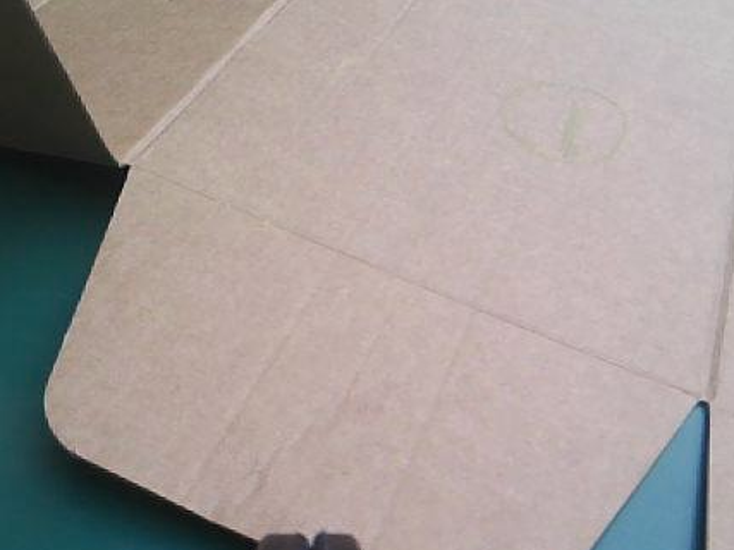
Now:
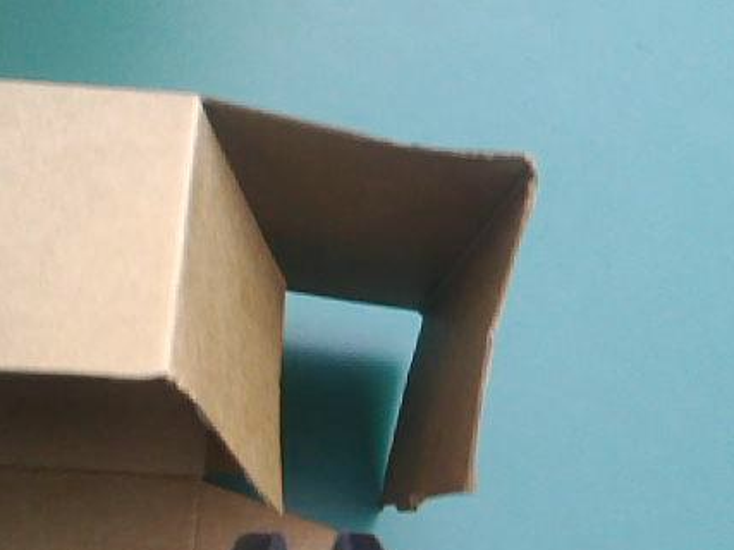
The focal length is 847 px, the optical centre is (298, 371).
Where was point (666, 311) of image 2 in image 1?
out of view
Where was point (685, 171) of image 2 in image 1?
out of view
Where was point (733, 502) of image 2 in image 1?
out of view
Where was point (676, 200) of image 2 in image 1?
out of view
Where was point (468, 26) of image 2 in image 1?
out of view
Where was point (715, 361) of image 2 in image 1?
out of view
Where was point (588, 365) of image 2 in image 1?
out of view
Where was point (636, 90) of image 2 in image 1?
out of view
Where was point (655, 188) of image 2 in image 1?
out of view
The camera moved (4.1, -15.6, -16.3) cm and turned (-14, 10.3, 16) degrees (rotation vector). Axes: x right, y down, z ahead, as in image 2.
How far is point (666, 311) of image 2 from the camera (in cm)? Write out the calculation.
In image 1: out of view, so can't triangulate
Estimated depth ≈ 47.7 cm
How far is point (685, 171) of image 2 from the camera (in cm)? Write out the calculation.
In image 1: out of view, so can't triangulate
Estimated depth ≈ 52.4 cm
